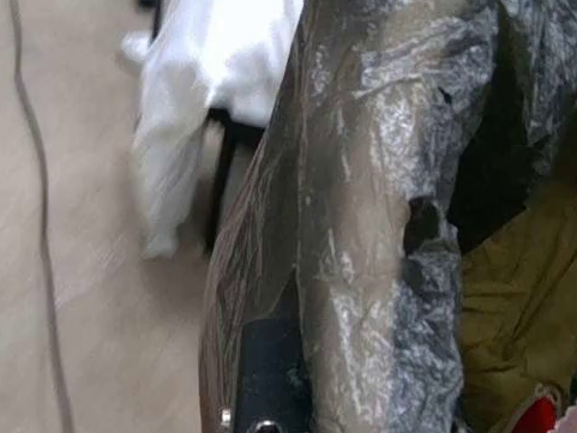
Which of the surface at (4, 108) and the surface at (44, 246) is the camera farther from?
That would be the surface at (4, 108).
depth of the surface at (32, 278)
Estimated at 82.0 centimetres.
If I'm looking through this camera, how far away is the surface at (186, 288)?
It's 89.9 centimetres away.
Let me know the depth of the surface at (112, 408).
I'd estimate 72.5 centimetres.
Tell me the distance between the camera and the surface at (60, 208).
93.0 centimetres.
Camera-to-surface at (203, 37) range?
The surface at (203, 37) sits about 68.8 centimetres away.
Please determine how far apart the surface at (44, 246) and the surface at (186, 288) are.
About 21.5 centimetres.
